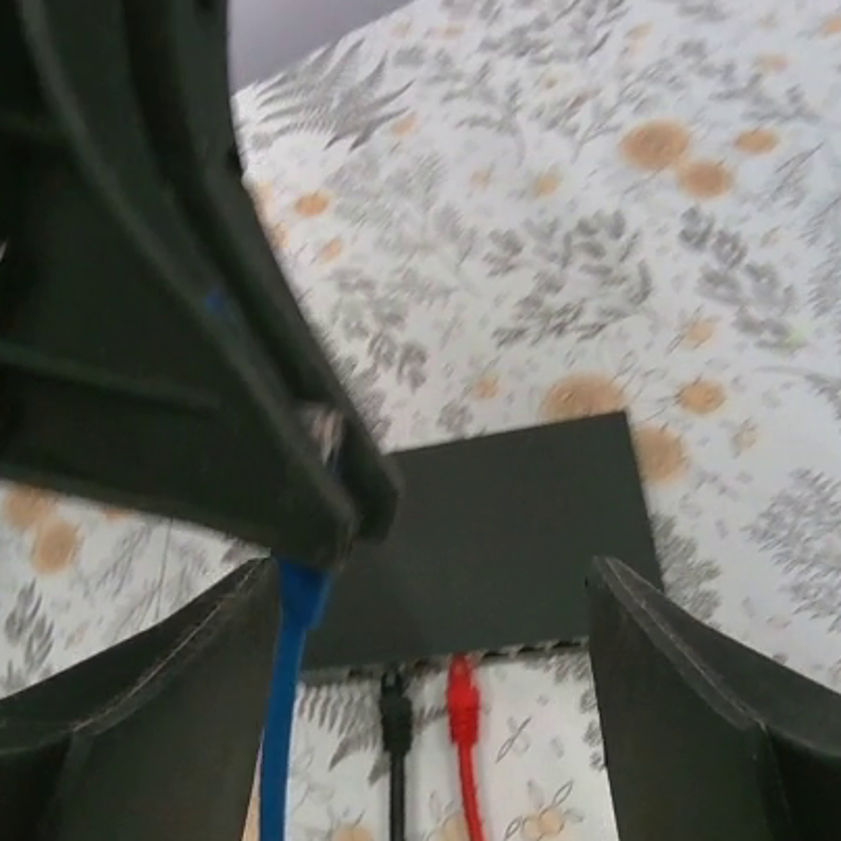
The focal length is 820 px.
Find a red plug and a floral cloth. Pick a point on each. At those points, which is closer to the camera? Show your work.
Red plug: at (465, 694), depth: about 32.7 cm
Floral cloth: at (765, 209), depth: about 43.1 cm
Depths: 32.7 < 43.1
Answer: red plug
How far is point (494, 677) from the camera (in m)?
0.345
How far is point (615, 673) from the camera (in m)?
0.123
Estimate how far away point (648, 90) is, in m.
0.496
